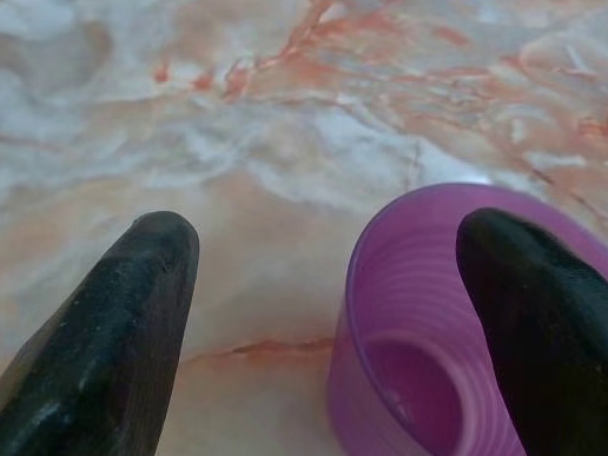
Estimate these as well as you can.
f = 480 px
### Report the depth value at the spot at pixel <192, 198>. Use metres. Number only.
0.218

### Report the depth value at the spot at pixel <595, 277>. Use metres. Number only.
0.071

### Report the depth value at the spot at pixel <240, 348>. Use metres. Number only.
0.181

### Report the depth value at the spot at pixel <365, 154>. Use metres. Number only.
0.250

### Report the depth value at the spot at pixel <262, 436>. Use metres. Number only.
0.165

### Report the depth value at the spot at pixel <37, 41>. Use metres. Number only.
0.268

